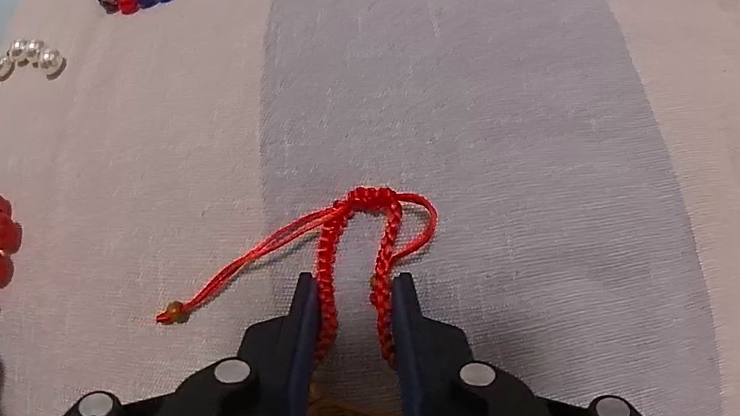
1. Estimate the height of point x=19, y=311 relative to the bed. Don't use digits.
zero millimetres
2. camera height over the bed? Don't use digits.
one hundred twenty-six millimetres
